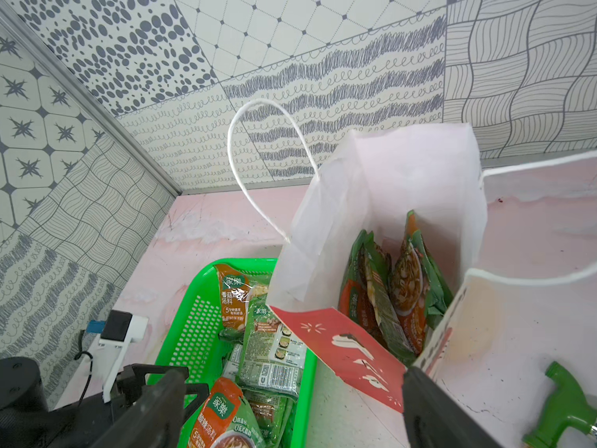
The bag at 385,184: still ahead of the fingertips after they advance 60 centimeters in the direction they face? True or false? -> False.
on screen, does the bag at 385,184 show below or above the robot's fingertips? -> Above.
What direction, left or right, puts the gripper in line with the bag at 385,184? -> Right.
